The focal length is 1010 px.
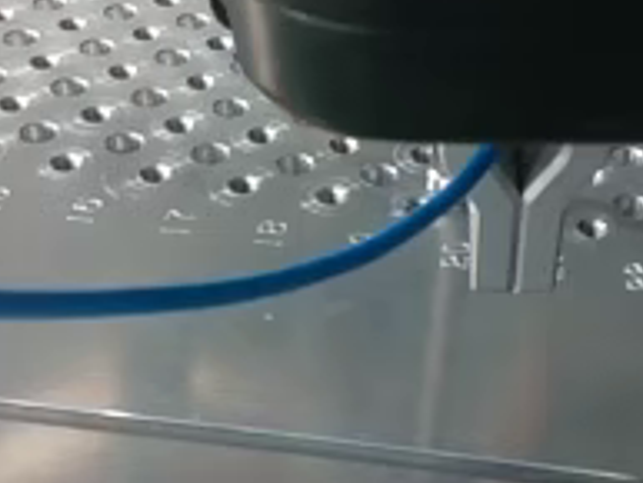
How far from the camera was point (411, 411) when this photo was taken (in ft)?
0.598

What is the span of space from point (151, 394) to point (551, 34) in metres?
0.121

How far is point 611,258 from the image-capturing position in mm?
215

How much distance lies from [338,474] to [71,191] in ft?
0.312

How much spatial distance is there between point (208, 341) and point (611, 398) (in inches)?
3.01

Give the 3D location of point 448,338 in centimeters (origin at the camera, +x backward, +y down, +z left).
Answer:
(-19.6, 1.9, -2.5)

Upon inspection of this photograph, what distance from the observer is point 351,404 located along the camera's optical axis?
18.4cm

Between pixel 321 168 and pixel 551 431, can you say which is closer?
pixel 551 431

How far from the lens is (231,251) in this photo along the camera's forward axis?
0.705ft

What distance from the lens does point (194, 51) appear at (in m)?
0.276

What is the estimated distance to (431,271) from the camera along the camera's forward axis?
0.211m

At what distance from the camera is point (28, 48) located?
0.899ft

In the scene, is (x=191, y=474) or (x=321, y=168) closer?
(x=191, y=474)

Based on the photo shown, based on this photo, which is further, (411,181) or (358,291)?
(411,181)

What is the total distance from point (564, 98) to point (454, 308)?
0.117m

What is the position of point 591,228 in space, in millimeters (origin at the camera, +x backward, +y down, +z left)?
(-224, -3, -61)

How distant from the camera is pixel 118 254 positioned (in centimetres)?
21.3

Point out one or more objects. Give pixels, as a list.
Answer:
- blue cable [134,294]
